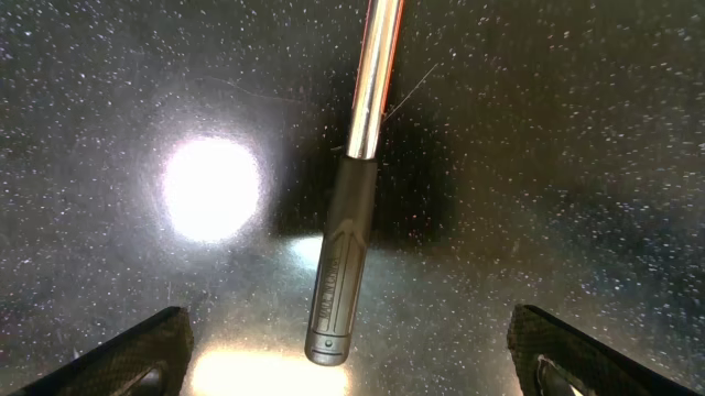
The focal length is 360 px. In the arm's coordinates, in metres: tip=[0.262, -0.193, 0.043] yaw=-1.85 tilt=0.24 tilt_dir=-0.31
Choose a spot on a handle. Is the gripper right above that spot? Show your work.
Handle: pixel (337, 286)
Going straight down, the gripper lands at: (351, 272)
Error right in the image ~ -0.004 m
Error up in the image ~ -0.006 m
Image right, in the arm's axes = (cos(yaw), sin(yaw)) = (cos(-1.85), sin(-1.85)) = (-0.276, -0.961)
Image up, in the arm's axes = (-sin(yaw), cos(yaw)) = (0.961, -0.276)
Move = error right * image right + error up * image up = -0.004 * (-0.276, -0.961) + (-0.006) * (0.961, -0.276) = (-0.005, 0.005) m
Goal = tip + move = (0.262, -0.193) + (-0.005, 0.005) = (0.257, -0.188) m
Length of the move = sqrt((-0.005)**2 + 0.005**2) = 0.007 m
Lined up (within 0.02 m)? 0.007 < 0.02, so yes
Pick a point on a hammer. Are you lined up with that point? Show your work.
Hammer: pixel (353, 187)
Going straight down, the gripper lands at: (351, 272)
Error right in the image ~ 0.000 m
Error up in the image ~ 0.029 m
Image right, in the arm's axes = (cos(yaw), sin(yaw)) = (cos(-1.85), sin(-1.85)) = (-0.276, -0.961)
Image up, in the arm's axes = (-sin(yaw), cos(yaw)) = (0.961, -0.276)
Move = error right * image right + error up * image up = 0.000 * (-0.276, -0.961) + 0.029 * (0.961, -0.276) = (0.028, -0.008) m
Goal = tip + move = (0.262, -0.193) + (0.028, -0.008) = (0.290, -0.201) m
Length of the move = sqrt(0.028**2 + (-0.008)**2) = 0.029 m
Lined up (within 0.02 m)? 0.029 >= 0.02, so no
